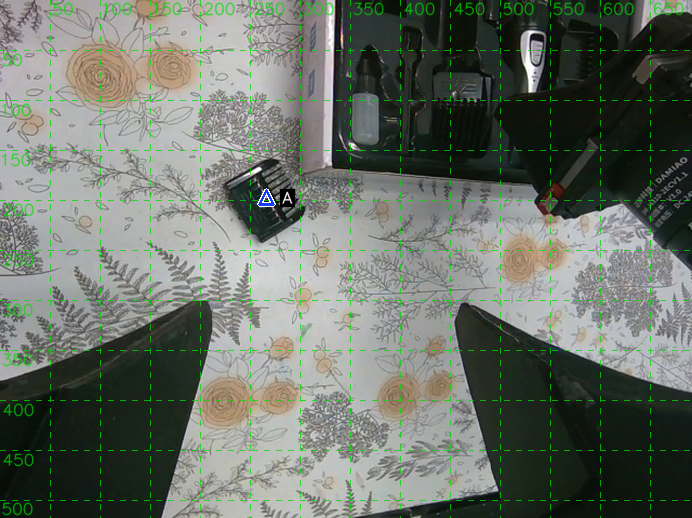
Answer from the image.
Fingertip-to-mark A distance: 17.2 cm.
